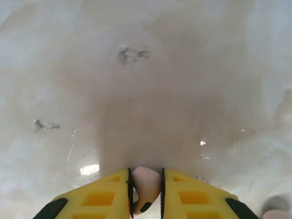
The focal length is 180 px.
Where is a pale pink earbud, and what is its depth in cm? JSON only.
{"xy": [145, 189], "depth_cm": 8.6}
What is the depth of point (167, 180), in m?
0.076
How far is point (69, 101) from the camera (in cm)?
8.3
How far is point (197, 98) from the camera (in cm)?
8.2
